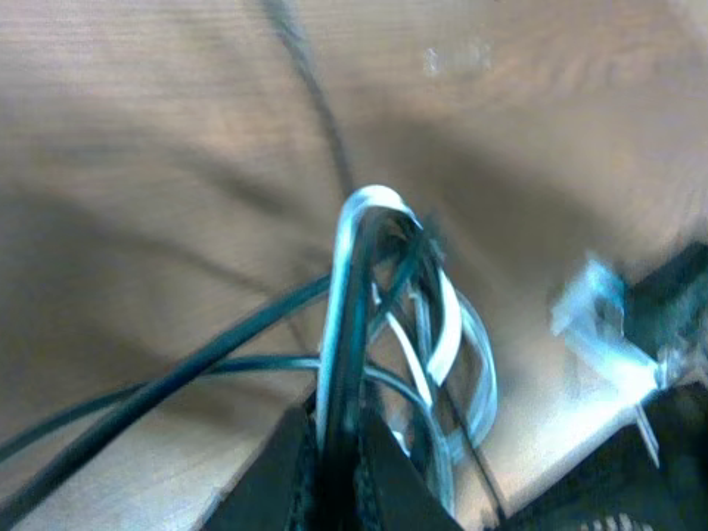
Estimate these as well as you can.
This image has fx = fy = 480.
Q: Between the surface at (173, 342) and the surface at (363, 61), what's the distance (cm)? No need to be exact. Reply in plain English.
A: It's about 23 centimeters.
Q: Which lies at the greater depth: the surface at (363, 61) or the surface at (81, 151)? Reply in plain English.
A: That's the surface at (363, 61).
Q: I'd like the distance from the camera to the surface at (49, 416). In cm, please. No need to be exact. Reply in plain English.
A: Around 18 centimeters.
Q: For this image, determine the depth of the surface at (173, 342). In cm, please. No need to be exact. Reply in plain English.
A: Around 21 centimeters.
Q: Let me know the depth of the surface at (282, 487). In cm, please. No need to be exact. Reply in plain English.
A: I'd estimate 6 centimeters.
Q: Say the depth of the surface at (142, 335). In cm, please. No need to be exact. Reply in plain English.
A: I'd say 21 centimeters.
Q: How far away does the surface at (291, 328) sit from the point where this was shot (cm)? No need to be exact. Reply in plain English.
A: The surface at (291, 328) sits about 24 centimeters away.
